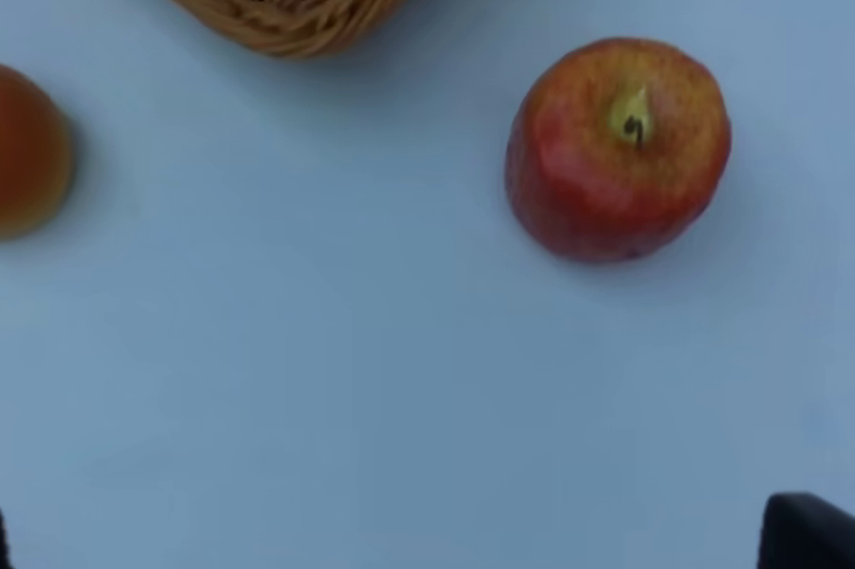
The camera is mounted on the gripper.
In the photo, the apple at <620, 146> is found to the right of the gripper.
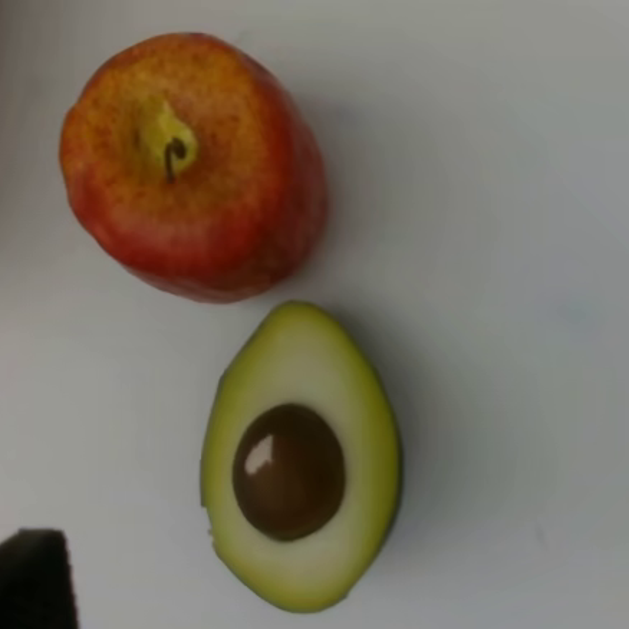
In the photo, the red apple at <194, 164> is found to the left of the gripper.
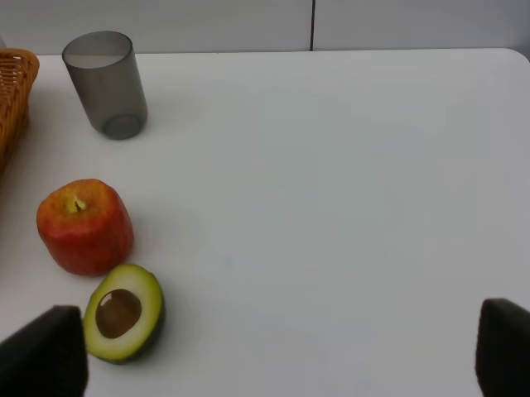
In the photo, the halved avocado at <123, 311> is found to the left of the gripper.
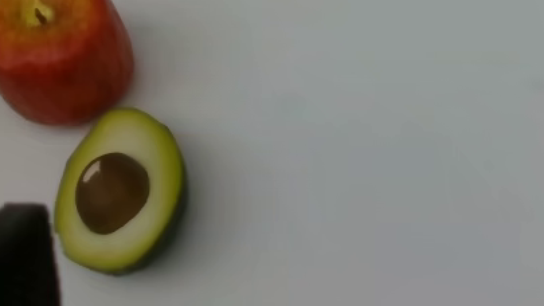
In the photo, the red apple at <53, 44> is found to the left of the gripper.
